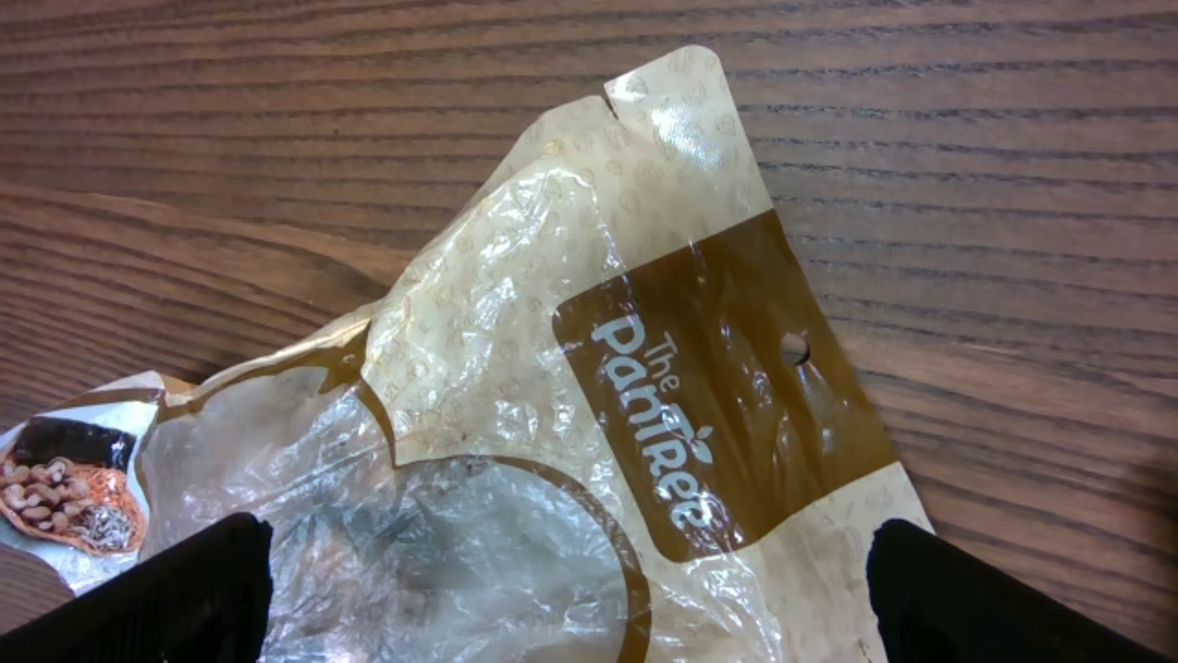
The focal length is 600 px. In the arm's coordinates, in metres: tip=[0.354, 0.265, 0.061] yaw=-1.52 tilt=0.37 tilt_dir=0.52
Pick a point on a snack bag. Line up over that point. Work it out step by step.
Snack bag: at (562, 463)
Where the gripper would land: (622, 447)
Offset right in the image ≈ -0.015 m
Offset up in the image ≈ -0.004 m
Image right, in the arm's axes = (cos(yaw), sin(yaw)) = (cos(-1.52), sin(-1.52)) = (0.051, -0.999)
Image up, in the arm's axes = (-sin(yaw), cos(yaw)) = (0.999, 0.051)
Move = offset right * image right + offset up * image up = -0.015 * (0.051, -0.999) + (-0.004) * (0.999, 0.051) = (-0.005, 0.015) m
New position = tip + move = (0.354, 0.265) + (-0.005, 0.015) = (0.349, 0.280) m
Distance to move = sqrt((-0.005)^2 + 0.015^2) = 0.016 m
Lined up already (within 0.02 m)? 0.016 < 0.02, so yes
